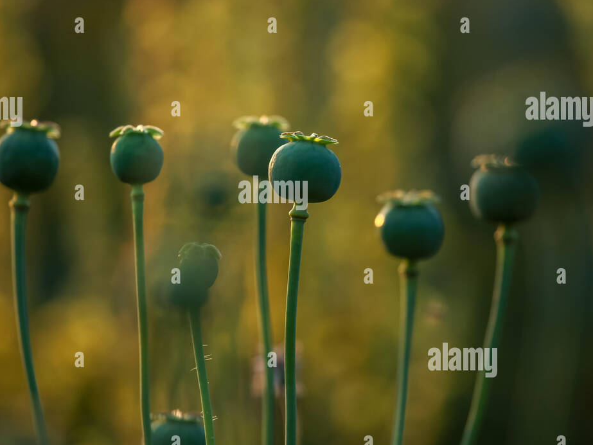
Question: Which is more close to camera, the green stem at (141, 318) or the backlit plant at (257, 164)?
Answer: the green stem

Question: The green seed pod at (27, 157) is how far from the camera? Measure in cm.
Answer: 60.0 cm

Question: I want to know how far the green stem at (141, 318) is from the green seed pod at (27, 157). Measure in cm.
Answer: 11.8 cm

